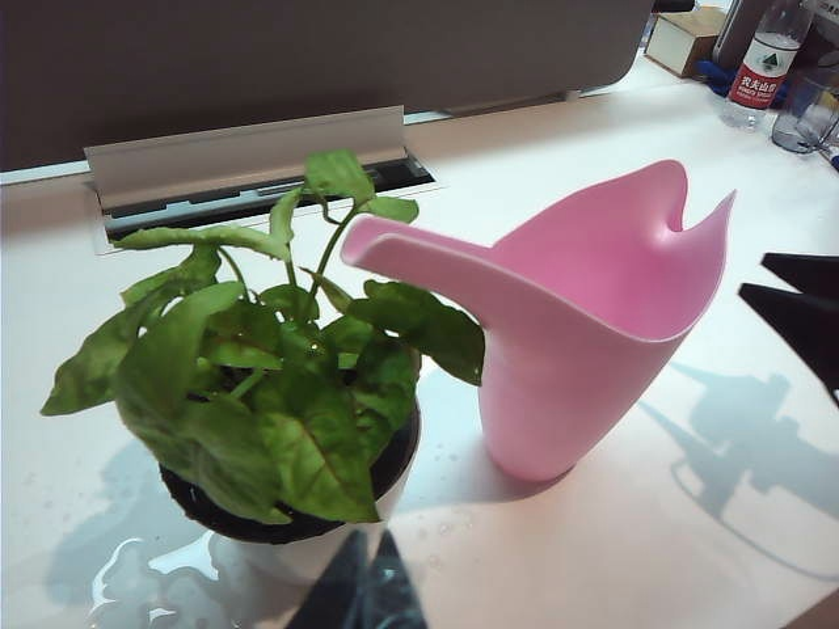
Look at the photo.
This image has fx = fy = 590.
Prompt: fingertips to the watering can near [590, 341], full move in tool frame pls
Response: Right: 0.087m, down: 0.076m, forward: 0.190m.

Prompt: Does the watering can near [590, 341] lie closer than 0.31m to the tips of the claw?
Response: Yes.

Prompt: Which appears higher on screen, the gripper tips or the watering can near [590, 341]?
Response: The watering can near [590, 341].

